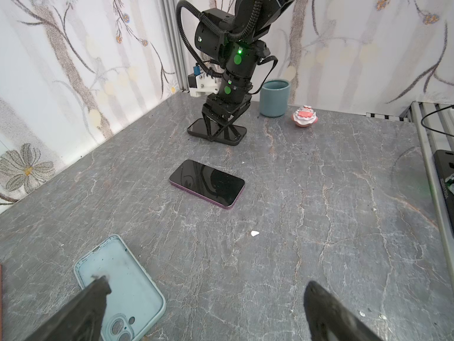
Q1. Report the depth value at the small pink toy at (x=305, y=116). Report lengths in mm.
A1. 469 mm

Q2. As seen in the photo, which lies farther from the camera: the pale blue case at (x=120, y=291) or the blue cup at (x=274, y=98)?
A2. The blue cup

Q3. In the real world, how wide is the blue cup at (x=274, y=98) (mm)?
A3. 72 mm

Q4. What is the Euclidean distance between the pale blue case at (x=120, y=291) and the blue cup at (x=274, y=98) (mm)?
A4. 505 mm

